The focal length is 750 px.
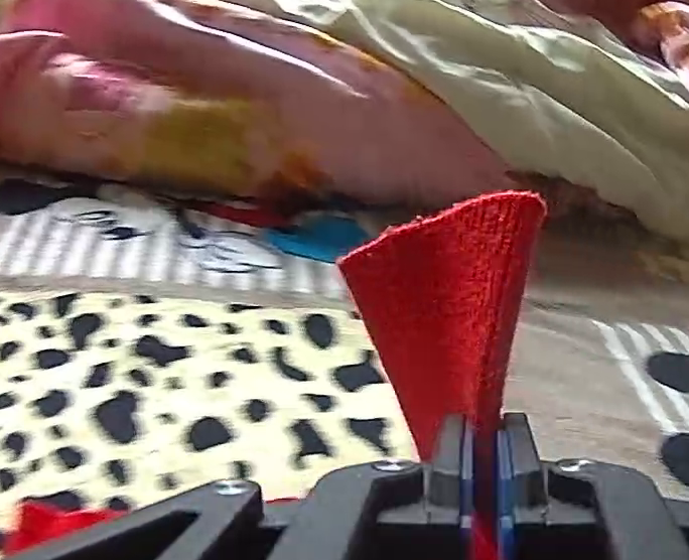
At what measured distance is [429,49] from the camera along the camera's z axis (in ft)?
2.209

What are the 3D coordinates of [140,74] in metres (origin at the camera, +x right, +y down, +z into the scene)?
(-0.207, -0.200, 0.709)

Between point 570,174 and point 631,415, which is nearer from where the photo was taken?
point 631,415

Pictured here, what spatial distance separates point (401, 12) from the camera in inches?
26.99

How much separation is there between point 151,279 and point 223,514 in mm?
498

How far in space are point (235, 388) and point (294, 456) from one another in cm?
7.0

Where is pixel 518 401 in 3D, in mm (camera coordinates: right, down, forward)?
(116, 83, 494)

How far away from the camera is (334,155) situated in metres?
0.674

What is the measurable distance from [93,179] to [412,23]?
0.340 m

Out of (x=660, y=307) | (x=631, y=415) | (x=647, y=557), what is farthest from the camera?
(x=660, y=307)

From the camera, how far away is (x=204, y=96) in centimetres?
69.1

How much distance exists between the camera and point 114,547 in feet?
0.265

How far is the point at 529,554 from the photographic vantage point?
0.317 feet

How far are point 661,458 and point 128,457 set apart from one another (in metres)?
0.332

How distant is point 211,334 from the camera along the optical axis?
0.523 m

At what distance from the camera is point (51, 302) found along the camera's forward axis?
533 millimetres

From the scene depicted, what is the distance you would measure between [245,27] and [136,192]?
0.618 ft

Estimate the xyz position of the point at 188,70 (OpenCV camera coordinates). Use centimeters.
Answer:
(-15.5, -19.9, 69.8)

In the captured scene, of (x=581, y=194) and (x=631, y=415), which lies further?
(x=581, y=194)

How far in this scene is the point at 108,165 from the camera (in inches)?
27.05

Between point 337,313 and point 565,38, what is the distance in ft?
1.193

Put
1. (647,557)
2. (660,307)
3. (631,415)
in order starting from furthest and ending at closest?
(660,307)
(631,415)
(647,557)

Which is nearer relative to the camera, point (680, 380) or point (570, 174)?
point (680, 380)
